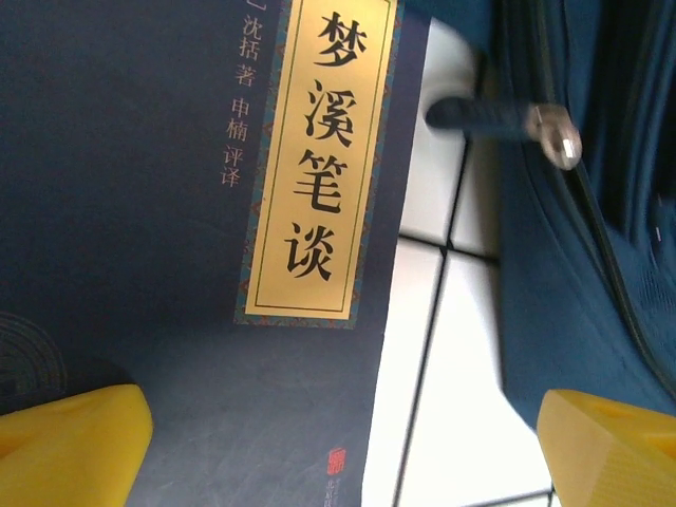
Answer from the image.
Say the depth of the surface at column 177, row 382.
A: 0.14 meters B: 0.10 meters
B: 0.10 meters
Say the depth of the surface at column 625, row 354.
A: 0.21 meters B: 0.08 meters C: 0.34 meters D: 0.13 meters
D: 0.13 meters
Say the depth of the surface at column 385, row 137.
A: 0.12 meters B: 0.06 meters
A: 0.12 meters
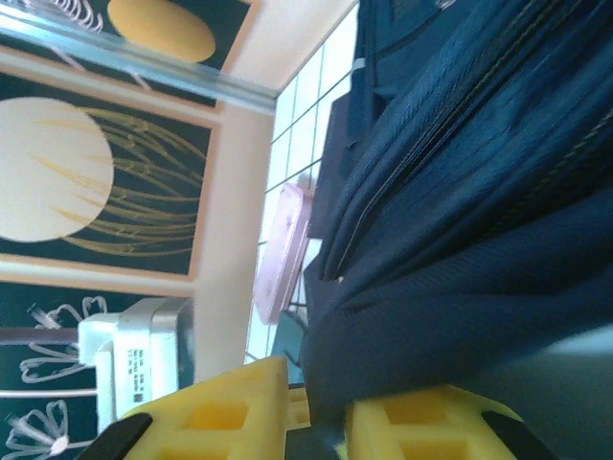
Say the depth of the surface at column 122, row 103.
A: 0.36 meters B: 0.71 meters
B: 0.71 meters
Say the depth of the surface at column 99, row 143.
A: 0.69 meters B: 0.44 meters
A: 0.69 meters
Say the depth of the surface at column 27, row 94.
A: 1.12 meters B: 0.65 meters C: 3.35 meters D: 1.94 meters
B: 0.65 meters
